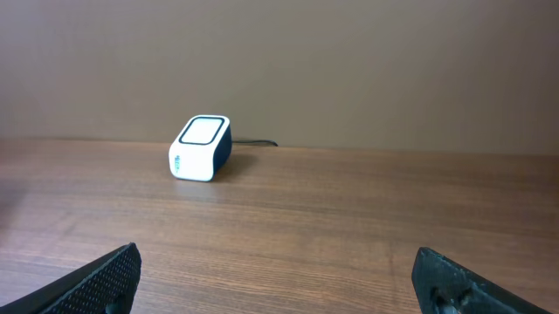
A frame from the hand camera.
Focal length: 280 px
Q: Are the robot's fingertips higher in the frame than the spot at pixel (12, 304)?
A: Yes.
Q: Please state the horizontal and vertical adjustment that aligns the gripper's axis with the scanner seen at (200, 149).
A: 137mm left / 125mm down.
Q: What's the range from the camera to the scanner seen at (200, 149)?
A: ~498mm.
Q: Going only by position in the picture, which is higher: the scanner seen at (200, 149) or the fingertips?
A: The scanner seen at (200, 149).
